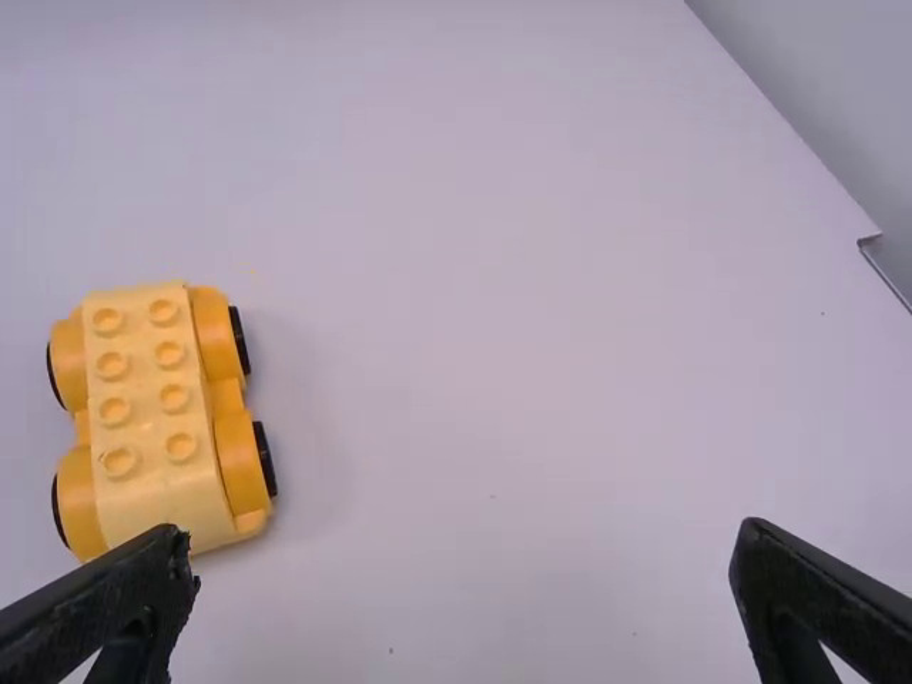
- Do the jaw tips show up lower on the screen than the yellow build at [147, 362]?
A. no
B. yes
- B. yes
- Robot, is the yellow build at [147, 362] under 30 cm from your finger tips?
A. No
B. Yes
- B. Yes
